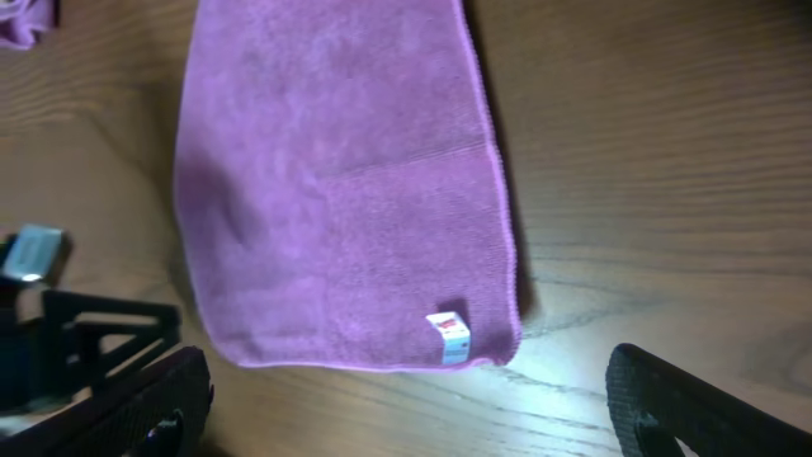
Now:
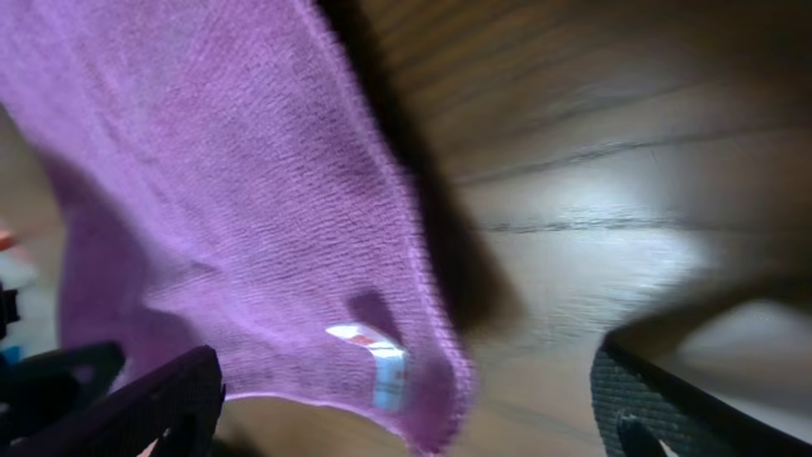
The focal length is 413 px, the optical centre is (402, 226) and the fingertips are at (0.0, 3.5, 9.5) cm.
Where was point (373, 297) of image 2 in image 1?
[464, 299]
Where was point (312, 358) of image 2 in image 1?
[385, 343]
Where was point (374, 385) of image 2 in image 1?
[444, 353]
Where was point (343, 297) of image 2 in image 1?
[437, 300]
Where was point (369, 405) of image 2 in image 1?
[438, 364]
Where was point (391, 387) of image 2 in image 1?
[458, 352]
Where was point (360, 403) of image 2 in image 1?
[428, 365]
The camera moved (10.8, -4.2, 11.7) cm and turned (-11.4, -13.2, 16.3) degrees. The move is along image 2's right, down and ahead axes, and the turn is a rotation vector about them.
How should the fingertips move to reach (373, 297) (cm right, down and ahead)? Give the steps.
Same point in image 1: (464, 299)
Lens distortion: small
Without the rotation = (464, 299) rotated by (11.4, 13.2, -16.3) degrees = (572, 183)
Parallax in x = 572 - 373 = 199 px
Pixels from centre = 572 - 402 = 170 px
Depth = (focal length × move right - pixels from centre × move ahead) / parallax = (413 × 10.8 - 170 × 11.7) / 199 = (4460.4 - 1989) / 199 = 2471.4 / 199 = 12.4 cm
Right of the camera = (x - centre x) × depth / focal length = (373 - 402) × 12.4 / 413 = -0.9 cm
Down from the camera = (y - centre y) × depth / focal length = (297 - 226) × 12.4 / 413 = 2.1 cm
From the fingertips = (right, down, depth) - fingertips = (-0.9, 2.1, 12.4) - (0.0, 3.5, 9.5) = (-0.9, -1.4, 2.9) cm
Between the fingers? no
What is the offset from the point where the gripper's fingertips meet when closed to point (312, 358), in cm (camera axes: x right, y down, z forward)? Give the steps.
Same point in image 1: (385, 343)
Lens distortion: small
Without the rotation = (385, 343) rotated by (11.4, 13.2, -16.3) degrees = (501, 247)
Parallax in x = 501 - 312 = 189 px
Pixels from centre = 501 - 402 = 99 px
Depth = (focal length × move right - pixels from centre × move ahead) / parallax = (413 × 10.8 - 99 × 11.7) / 189 = (4460.4 - 1158.3) / 189 = 3302.1 / 189 = 17.5 cm
Right of the camera = (x - centre x) × depth / focal length = (312 - 402) × 17.5 / 413 = -3.8 cm
Down from the camera = (y - centre y) × depth / focal length = (358 - 226) × 17.5 / 413 = 5.6 cm
From the fingertips = (right, down, depth) - fingertips = (-3.8, 5.6, 17.5) - (0.0, 3.5, 9.5) = (-3.8, 2.1, 8.0) cm
Between the fingers? no
